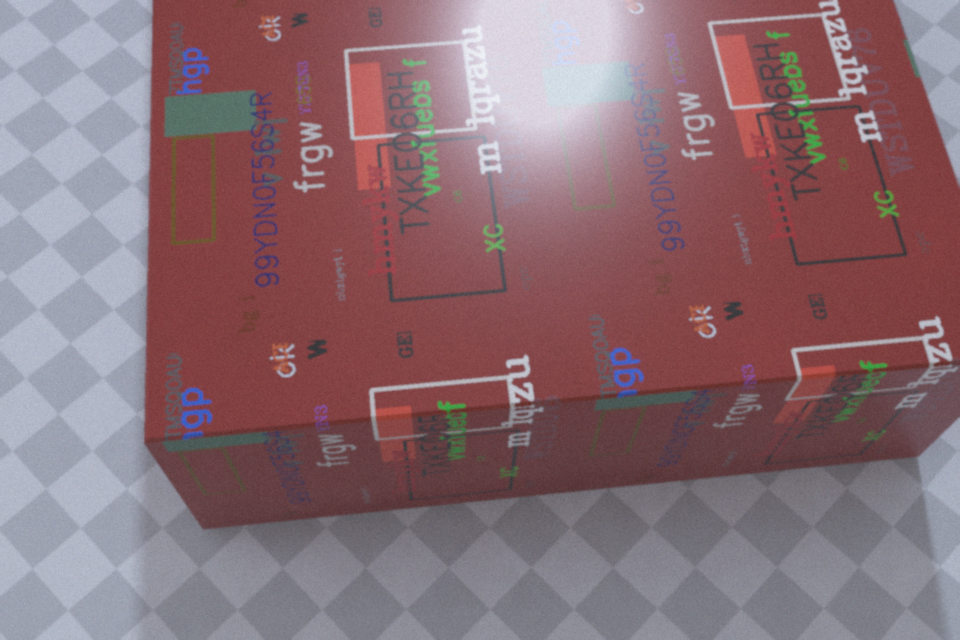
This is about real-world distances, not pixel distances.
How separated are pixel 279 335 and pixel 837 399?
0.131 m

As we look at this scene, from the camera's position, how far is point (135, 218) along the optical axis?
0.352m

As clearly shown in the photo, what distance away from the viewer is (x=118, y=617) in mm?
298

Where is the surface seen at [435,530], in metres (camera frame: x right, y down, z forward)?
(-0.012, 0.056, 0.310)

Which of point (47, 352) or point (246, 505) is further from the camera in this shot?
point (47, 352)

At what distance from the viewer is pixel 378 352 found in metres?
0.260

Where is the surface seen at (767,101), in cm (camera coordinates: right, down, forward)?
(7.3, -5.5, 29.3)

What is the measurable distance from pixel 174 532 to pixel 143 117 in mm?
138

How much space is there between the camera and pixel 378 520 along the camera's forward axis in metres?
0.311

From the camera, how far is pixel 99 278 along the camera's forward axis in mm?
342

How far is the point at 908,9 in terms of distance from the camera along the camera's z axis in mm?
394

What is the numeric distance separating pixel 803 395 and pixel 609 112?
85mm

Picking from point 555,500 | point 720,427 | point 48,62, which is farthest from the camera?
point 48,62

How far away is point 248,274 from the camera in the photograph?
26.8 centimetres

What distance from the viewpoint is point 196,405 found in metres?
0.253

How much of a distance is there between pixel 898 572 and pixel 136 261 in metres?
0.232

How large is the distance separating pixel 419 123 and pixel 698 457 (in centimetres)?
11.1

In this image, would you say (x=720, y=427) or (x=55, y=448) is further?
(x=55, y=448)

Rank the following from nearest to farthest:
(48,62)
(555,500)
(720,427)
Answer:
1. (720,427)
2. (555,500)
3. (48,62)

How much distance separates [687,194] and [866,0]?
0.267 feet

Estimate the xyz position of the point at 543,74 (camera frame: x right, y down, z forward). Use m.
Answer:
(0.016, -0.063, 0.296)

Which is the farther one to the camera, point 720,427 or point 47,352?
point 47,352

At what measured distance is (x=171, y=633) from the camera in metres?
0.297
